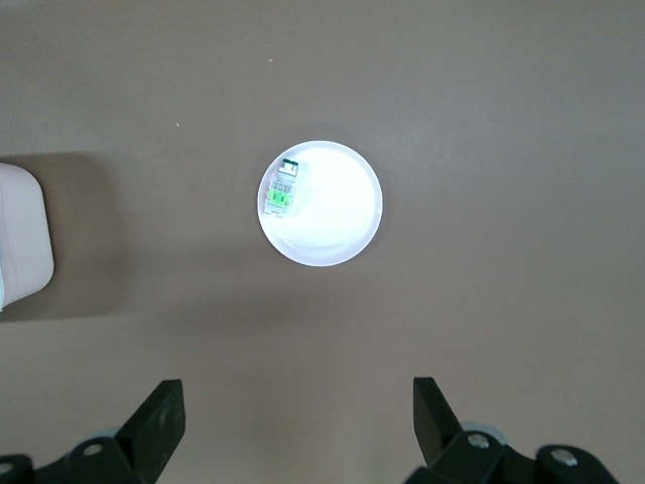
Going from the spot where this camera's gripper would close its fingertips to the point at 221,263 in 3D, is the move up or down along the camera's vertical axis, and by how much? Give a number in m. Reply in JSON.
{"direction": "up", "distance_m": 0.029}

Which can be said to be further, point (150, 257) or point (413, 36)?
point (150, 257)

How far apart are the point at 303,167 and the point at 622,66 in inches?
18.97

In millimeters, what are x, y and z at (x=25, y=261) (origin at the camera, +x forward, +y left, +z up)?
(529, 410, -25)

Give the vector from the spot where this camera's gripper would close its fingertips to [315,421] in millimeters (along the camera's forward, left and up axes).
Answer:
(473, 4, -233)

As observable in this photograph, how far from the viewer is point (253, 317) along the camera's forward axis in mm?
617

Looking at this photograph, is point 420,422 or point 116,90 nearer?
point 420,422

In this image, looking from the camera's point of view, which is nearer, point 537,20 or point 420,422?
point 420,422

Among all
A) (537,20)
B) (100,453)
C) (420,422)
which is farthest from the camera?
(537,20)

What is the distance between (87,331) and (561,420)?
30.85 inches

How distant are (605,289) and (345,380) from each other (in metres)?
0.429

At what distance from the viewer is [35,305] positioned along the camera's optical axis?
62.2 cm

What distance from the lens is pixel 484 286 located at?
0.603 meters

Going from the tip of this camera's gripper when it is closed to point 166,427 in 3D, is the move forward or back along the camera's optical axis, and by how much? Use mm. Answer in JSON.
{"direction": "back", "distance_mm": 31}

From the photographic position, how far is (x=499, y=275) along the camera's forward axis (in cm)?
60.0

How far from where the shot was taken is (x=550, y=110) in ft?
1.860

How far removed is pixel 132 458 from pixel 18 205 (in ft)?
1.836

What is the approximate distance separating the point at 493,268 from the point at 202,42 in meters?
0.551

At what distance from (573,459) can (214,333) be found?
1.924 feet

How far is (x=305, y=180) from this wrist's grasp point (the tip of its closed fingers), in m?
0.450

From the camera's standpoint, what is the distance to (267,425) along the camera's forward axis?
640 mm

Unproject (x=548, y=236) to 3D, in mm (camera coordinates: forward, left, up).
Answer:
(590, -341, 11)

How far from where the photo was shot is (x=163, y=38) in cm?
56.6

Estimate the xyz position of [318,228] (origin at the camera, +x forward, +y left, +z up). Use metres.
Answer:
(0.595, 0.009, 0.023)

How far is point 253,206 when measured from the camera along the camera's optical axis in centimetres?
59.5

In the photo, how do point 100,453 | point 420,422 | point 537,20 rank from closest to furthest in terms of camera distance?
point 100,453 → point 420,422 → point 537,20

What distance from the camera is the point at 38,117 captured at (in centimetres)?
58.4
